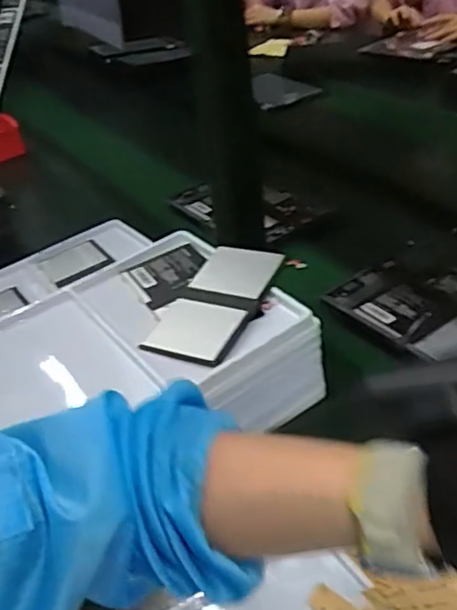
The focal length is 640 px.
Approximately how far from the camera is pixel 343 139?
1.46m

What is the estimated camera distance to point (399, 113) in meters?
1.41

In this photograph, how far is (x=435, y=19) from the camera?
5.148 ft

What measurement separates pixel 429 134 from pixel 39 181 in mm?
892

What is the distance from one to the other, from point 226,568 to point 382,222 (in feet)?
2.32

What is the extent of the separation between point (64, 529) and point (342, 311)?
1.719 ft

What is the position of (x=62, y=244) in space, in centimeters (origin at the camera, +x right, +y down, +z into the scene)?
(-26.0, -9.5, 99.8)

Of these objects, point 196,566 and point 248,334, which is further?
point 248,334

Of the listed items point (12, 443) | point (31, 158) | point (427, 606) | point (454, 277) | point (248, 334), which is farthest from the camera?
point (31, 158)

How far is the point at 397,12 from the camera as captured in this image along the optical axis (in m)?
1.67

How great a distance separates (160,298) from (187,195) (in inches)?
18.32

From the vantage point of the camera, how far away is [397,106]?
1.42 metres

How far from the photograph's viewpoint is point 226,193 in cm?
169.3

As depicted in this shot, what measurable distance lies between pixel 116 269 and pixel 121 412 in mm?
403

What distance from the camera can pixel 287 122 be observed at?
1.49 metres

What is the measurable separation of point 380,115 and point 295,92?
26.7 cm

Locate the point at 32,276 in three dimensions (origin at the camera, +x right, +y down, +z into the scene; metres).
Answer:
(-0.293, -0.042, 0.953)

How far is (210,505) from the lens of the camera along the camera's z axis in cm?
32.3

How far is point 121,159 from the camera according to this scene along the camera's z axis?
4.897 feet

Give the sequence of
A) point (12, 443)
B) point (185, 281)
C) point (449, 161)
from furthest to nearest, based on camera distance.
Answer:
point (449, 161), point (185, 281), point (12, 443)

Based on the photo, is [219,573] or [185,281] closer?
[219,573]

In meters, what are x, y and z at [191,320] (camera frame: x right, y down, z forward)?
(-0.038, 0.016, 0.654)

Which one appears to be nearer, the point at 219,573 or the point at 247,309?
the point at 219,573
